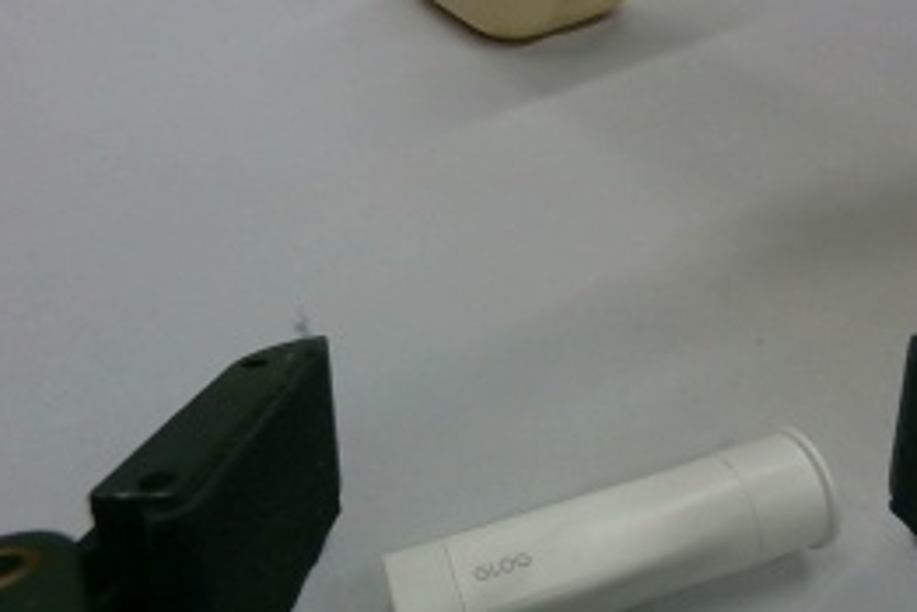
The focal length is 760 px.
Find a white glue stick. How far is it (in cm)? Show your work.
Position in the image: (610, 554)
Opposite edges: (594, 493), (631, 606)
Size in the image = √((631 − 594)² + (606 − 493)²) = 119 px
Real size ≈ 2.2 cm
Depth = focal length × real size / size in the image = 760 × 2.2 / 119 = 14.1 cm
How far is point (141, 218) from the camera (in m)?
0.217
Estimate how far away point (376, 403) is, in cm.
18.1
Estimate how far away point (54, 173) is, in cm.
22.7
